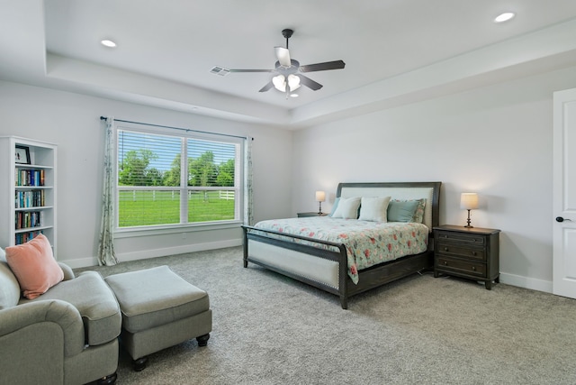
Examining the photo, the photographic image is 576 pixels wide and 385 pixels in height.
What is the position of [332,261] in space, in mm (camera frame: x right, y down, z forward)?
(481, 738, 3270)

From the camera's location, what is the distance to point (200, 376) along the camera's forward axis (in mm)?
2012

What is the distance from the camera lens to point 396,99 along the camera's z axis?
4789 millimetres

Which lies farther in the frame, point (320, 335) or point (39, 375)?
point (320, 335)

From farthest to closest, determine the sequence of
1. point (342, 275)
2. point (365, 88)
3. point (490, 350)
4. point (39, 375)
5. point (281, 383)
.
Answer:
1. point (365, 88)
2. point (342, 275)
3. point (490, 350)
4. point (281, 383)
5. point (39, 375)

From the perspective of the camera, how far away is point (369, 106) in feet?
17.1

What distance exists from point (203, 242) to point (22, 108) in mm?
3493

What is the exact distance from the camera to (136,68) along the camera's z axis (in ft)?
14.3

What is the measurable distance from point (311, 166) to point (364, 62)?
308cm

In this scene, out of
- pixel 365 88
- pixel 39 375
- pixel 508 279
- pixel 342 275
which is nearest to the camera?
pixel 39 375

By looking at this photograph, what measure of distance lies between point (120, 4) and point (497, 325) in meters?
4.55

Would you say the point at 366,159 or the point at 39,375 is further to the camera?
the point at 366,159

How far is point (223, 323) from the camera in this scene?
2.82m

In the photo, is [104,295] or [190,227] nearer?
[104,295]

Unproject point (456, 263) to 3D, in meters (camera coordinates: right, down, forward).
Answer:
(2.22, 0.93, 3.98)

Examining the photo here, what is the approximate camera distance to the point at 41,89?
438cm

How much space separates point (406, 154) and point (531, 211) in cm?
191

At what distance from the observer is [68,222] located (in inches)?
182

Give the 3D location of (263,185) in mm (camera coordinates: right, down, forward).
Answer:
(-563, -164, 6898)

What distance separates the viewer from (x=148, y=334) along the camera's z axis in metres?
2.09

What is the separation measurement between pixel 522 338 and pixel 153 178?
5.51 meters

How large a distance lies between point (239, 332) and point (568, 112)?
4.19 meters

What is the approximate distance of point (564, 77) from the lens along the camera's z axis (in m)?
3.57
